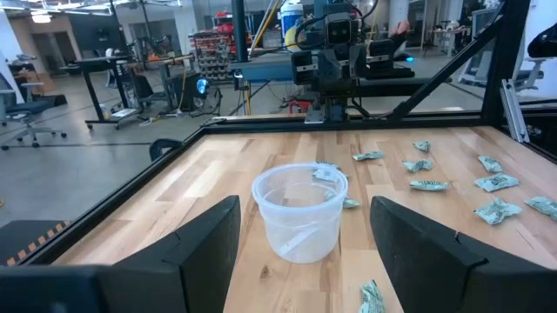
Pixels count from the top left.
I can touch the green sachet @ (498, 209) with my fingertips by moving 22.4 cm right, 9.9 cm down and 16.9 cm forward.
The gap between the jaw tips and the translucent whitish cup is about 17.0 cm.
